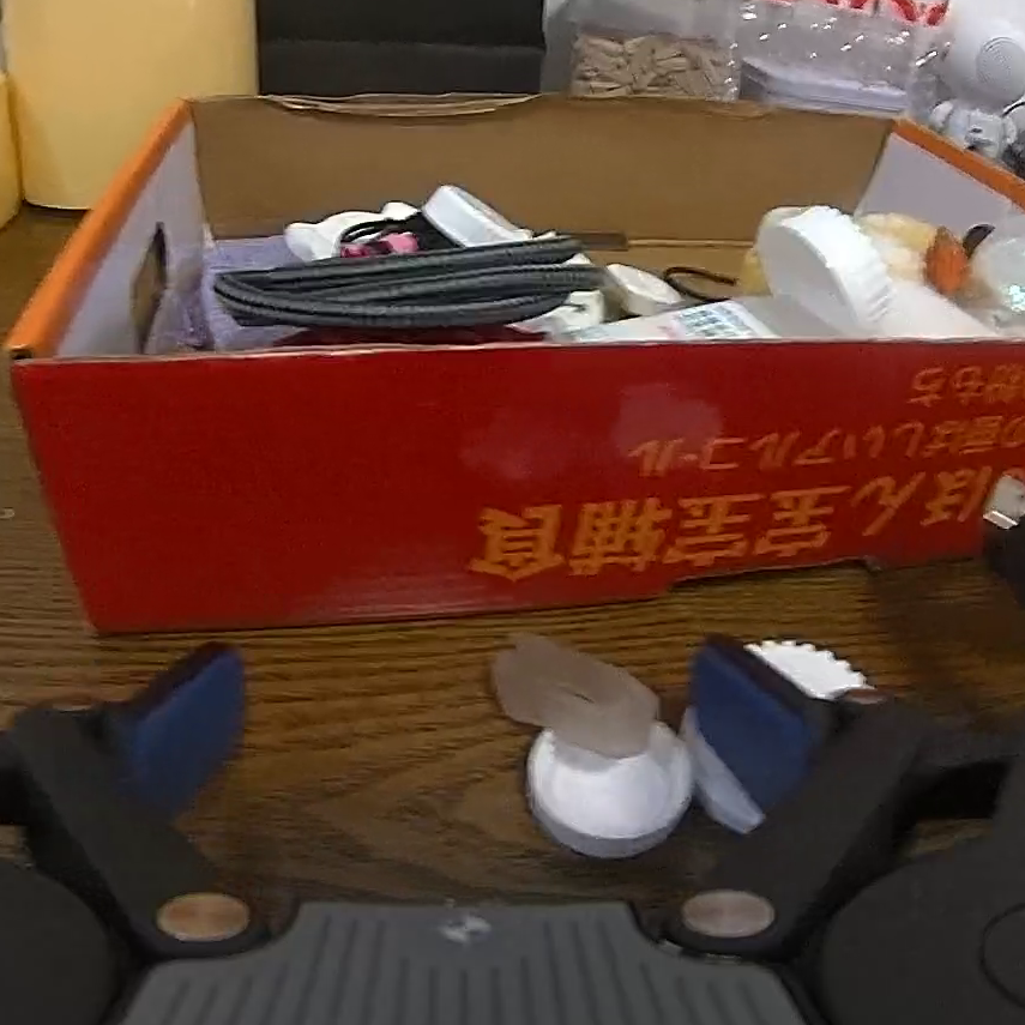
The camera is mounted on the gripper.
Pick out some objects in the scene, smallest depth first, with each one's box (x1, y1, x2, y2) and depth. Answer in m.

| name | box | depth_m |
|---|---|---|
| white plastic cap | [527, 723, 693, 858] | 0.149 |
| translucent plastic piece | [493, 634, 658, 759] | 0.164 |

